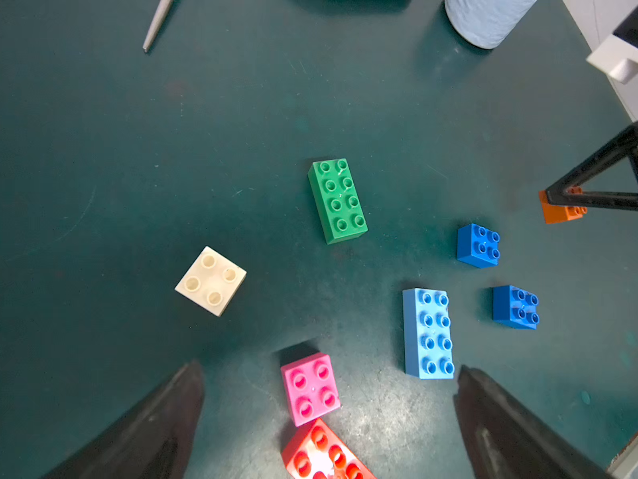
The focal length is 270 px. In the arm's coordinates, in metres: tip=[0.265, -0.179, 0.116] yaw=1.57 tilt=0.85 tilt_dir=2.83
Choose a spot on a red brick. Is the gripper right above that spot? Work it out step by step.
Red brick: pixel (324, 456)
Going straight down, the gripper lands at: (282, 358)
Error right in the image ≈ 0.026 m
Error up in the image ≈ -0.052 m
Image right, in the arm's axes = (cos(yaw), sin(yaw)) = (cos(1.57), sin(1.57)) = (0.001, 1.000)
Image up, in the arm's axes = (-sin(yaw), cos(yaw)) = (-1.000, 0.001)
Move = error right · image right + error up · image up = 0.026 · (0.001, 1.000) + (-0.052) · (-1.000, 0.001) = (0.052, 0.026) m
Target = tip + move = (0.265, -0.179) + (0.052, 0.026) = (0.317, -0.153) m
Distance to move = √(0.052² + 0.026²) = 0.058 m
Lined up (within 0.02 m)? 0.058 ≥ 0.02, so no
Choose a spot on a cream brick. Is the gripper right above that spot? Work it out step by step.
Cream brick: pixel (211, 280)
Going straight down, the gripper lands at: (282, 358)
Error right in the image ≈ -0.051 m
Error up in the image ≈ 0.046 m
Image right, in the arm's axes = (cos(yaw), sin(yaw)) = (cos(1.57), sin(1.57)) = (0.001, 1.000)
Image up, in the arm's axes = (-sin(yaw), cos(yaw)) = (-1.000, 0.001)
Move = error right · image right + error up · image up = -0.051 · (0.001, 1.000) + 0.046 · (-1.000, 0.001) = (-0.046, -0.051) m
Target = tip + move = (0.265, -0.179) + (-0.046, -0.051) = (0.219, -0.230) m
Distance to move = √((-0.046)² + (-0.051)²) = 0.069 m
Lined up (within 0.02 m)? 0.069 ≥ 0.02, so no
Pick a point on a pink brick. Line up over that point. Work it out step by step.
Pink brick: pixel (310, 389)
Going straight down, the gripper lands at: (282, 358)
Error right in the image ≈ 0.016 m
Error up in the image ≈ -0.016 m
Image right, in the arm's axes = (cos(yaw), sin(yaw)) = (cos(1.57), sin(1.57)) = (0.001, 1.000)
Image up, in the arm's axes = (-sin(yaw), cos(yaw)) = (-1.000, 0.001)
Move = error right · image right + error up · image up = 0.016 · (0.001, 1.000) + (-0.016) · (-1.000, 0.001) = (0.016, 0.016) m
Target = tip + move = (0.265, -0.179) + (0.016, 0.016) = (0.281, -0.163) m
Distance to move = √(0.016² + 0.016²) = 0.023 m
Lined up before moving (within 0.02 m)? 0.023 ≥ 0.02, so no
